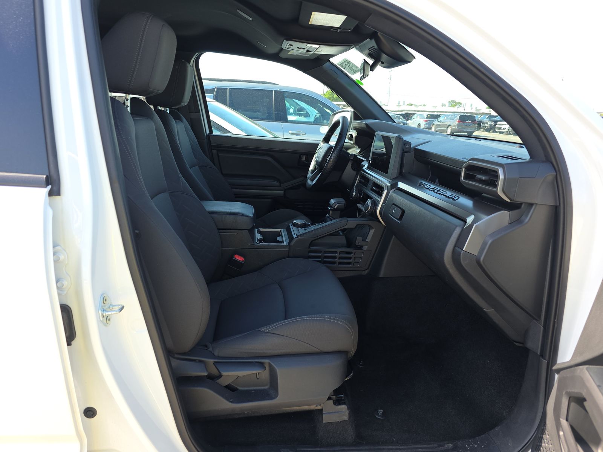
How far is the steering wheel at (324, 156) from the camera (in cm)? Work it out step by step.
Endpoints: (345, 115), (311, 188)
Real size ~ 38.4 cm
Apparent size = sqrt((345 - 311)**2 + (188 - 115)**2) = 81 px
Focal length ~ 400 px
Distance from the camera = focal length * real size / apparent size = 400 * 38.4 / 81 = 189.6 cm
